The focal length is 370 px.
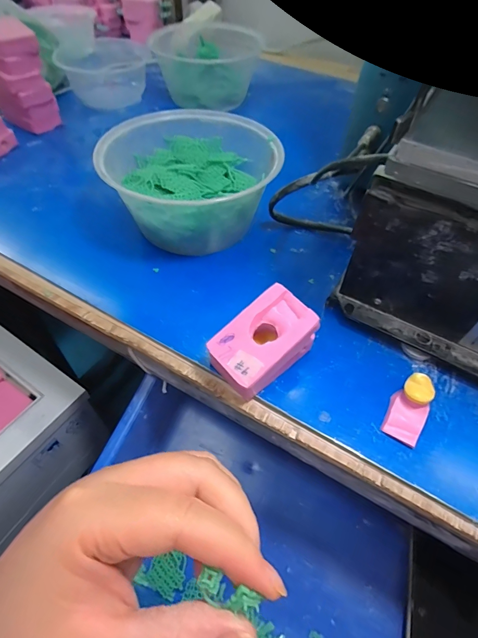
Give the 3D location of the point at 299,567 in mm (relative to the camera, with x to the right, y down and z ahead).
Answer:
(54, 222, 327)

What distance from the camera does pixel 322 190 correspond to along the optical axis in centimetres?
42.8

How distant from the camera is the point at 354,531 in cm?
33.6

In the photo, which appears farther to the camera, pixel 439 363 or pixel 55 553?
pixel 439 363

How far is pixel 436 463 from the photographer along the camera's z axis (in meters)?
0.239

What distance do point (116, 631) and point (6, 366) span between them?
0.431 meters

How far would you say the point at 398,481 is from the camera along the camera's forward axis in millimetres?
235

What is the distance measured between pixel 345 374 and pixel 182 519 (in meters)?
0.186

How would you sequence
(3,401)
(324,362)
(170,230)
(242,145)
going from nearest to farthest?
(324,362) < (170,230) < (242,145) < (3,401)

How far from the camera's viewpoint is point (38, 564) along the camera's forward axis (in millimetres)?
118

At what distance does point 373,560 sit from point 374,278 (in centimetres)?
24.9

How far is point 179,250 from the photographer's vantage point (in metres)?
0.360

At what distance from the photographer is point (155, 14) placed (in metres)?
0.727

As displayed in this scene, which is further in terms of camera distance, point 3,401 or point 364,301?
point 3,401

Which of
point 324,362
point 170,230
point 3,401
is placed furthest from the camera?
point 3,401

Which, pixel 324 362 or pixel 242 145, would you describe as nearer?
pixel 324 362

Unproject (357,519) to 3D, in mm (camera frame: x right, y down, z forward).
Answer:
(110, 186, 340)

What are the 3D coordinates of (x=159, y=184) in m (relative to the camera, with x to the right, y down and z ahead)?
(-0.075, -0.126, 0.345)

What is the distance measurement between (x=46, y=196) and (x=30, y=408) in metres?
0.241

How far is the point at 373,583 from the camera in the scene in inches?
12.41

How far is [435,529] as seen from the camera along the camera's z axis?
24.4 centimetres

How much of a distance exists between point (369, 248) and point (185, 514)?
213 millimetres

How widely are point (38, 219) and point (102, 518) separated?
0.358m
